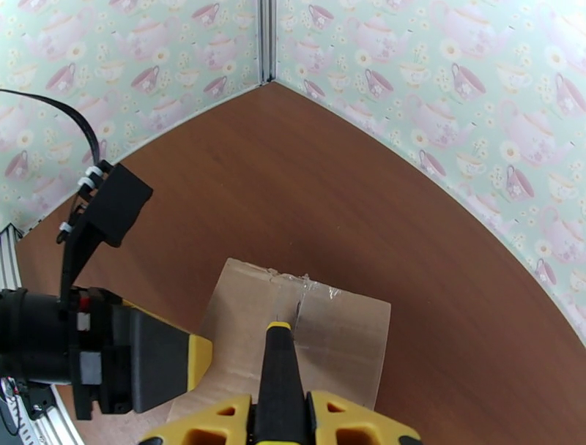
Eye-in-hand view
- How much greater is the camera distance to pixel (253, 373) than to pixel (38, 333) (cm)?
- 6.8 cm
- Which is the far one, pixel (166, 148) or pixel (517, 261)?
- Pixel (166, 148)
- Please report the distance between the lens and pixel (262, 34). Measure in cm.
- 59.9 cm
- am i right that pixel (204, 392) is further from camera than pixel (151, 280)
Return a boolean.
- False
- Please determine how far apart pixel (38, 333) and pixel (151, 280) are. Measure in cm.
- 28.5 cm
